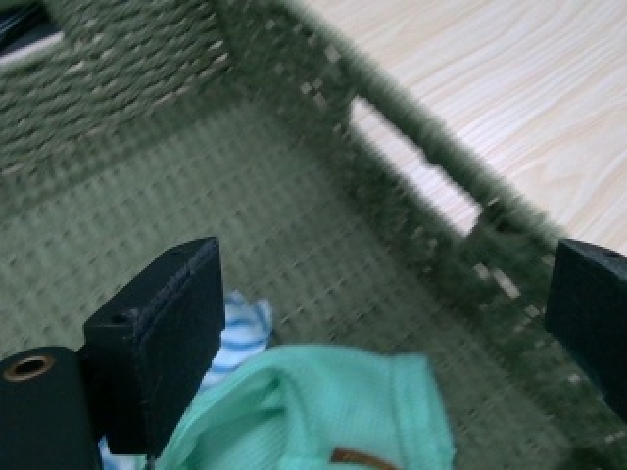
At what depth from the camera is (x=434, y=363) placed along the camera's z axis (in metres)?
0.22

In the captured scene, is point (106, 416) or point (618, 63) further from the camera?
point (618, 63)

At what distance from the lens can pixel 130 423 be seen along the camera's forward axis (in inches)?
2.67

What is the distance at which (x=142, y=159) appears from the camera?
0.29 m

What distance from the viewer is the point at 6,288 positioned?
257mm

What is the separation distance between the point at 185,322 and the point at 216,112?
0.847 ft

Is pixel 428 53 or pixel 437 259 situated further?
pixel 428 53

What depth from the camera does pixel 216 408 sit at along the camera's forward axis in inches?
7.61

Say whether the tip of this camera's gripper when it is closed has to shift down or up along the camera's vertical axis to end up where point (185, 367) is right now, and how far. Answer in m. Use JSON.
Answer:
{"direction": "down", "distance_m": 0.018}

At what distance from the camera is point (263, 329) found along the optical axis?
0.21 metres

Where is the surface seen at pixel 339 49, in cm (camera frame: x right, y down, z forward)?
(1.1, -7.5, 17.0)

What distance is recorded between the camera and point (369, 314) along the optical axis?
23.7 centimetres

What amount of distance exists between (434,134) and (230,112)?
0.20 m

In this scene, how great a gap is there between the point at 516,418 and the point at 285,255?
0.15 meters

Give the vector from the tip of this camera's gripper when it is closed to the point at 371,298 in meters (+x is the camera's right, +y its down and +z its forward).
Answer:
(0.014, 0.030, 0.129)

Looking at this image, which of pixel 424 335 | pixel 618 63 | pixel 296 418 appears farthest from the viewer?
pixel 618 63

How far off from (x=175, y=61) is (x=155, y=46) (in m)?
0.02

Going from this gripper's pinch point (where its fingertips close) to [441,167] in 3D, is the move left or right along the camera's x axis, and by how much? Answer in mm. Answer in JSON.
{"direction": "right", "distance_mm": 29}

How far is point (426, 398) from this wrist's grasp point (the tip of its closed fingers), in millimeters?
106

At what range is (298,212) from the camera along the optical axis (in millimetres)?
269

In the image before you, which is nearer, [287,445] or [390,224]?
[287,445]

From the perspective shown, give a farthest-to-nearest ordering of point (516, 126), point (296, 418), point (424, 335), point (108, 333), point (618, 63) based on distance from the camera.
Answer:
point (618, 63), point (516, 126), point (424, 335), point (296, 418), point (108, 333)

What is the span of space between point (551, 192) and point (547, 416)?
5.55 inches

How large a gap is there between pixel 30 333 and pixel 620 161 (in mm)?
383

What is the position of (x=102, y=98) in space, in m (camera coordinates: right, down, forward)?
(-0.138, -0.090, 0.290)

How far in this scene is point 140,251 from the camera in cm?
26.4

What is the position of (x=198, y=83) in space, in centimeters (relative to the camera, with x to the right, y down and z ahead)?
(-8.4, -11.2, 32.0)
